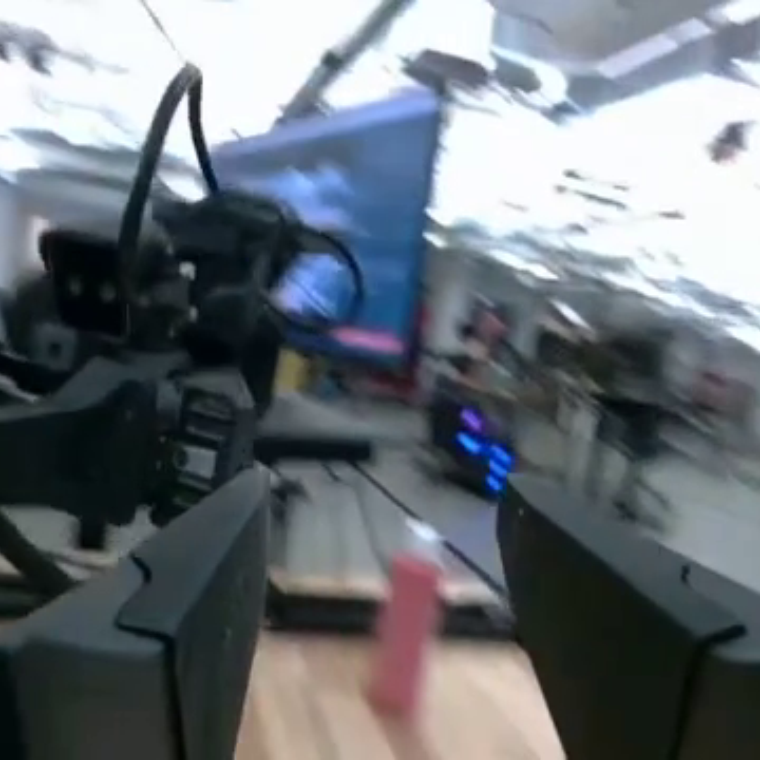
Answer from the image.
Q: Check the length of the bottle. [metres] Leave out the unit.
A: 0.172
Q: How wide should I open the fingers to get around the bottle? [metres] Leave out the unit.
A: 0.052
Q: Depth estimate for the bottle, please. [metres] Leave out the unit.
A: 0.601
